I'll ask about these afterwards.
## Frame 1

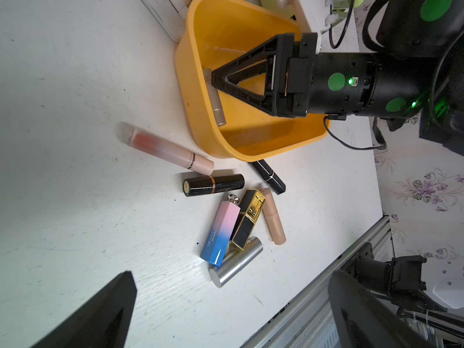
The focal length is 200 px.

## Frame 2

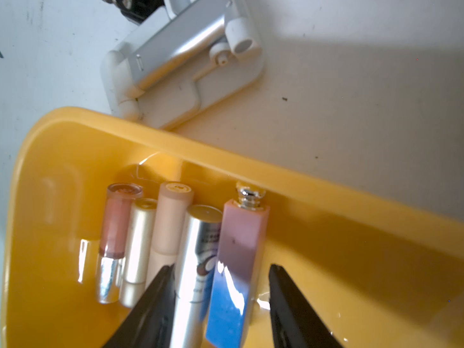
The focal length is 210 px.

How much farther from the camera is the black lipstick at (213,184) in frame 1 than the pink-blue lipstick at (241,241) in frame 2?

127 millimetres

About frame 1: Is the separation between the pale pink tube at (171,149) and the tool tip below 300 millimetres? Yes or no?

yes

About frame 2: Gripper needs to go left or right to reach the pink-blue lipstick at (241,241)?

right

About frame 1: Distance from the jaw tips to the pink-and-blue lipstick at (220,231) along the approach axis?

112 millimetres

